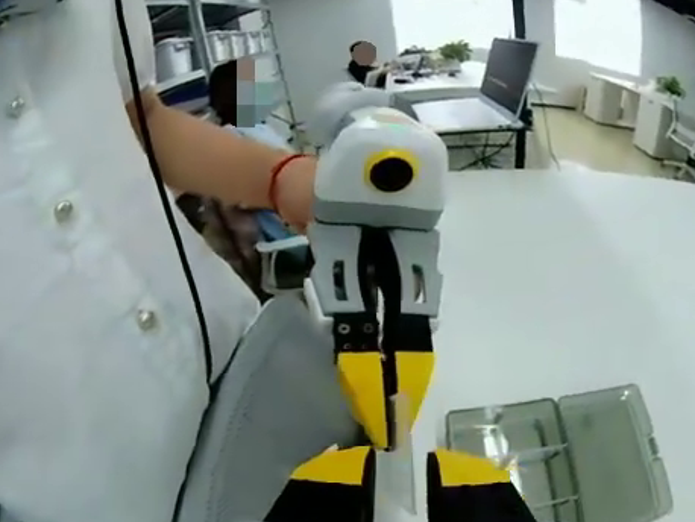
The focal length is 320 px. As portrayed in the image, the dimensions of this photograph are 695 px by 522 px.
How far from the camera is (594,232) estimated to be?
485 millimetres

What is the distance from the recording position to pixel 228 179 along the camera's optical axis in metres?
0.30

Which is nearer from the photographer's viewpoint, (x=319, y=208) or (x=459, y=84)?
(x=319, y=208)

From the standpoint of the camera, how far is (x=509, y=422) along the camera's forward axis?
282 millimetres

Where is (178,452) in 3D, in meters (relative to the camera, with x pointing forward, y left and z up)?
(0.171, 0.124, -0.123)

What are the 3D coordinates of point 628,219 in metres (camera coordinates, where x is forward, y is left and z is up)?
(0.494, -0.594, 0.119)

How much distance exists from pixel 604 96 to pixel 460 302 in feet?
15.24

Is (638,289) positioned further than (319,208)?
Yes

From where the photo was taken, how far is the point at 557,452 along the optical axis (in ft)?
0.72

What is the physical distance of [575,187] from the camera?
2.036 ft

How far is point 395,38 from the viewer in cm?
338.8

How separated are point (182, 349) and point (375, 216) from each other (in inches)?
6.08

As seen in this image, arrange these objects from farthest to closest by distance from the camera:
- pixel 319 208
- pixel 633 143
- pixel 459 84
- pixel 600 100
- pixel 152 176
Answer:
pixel 600 100
pixel 633 143
pixel 459 84
pixel 152 176
pixel 319 208

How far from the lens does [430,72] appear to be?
237.2 centimetres

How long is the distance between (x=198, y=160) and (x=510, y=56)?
866 millimetres

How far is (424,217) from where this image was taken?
0.612 feet

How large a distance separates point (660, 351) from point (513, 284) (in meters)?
0.26

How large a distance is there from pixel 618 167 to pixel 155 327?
339.4cm

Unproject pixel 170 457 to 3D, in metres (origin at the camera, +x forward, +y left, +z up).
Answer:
(0.162, 0.126, -0.122)

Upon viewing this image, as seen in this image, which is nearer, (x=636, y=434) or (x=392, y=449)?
(x=392, y=449)

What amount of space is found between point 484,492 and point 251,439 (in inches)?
9.55

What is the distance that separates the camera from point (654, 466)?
15.6 centimetres

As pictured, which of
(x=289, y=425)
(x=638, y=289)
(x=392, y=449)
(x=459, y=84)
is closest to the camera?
(x=392, y=449)
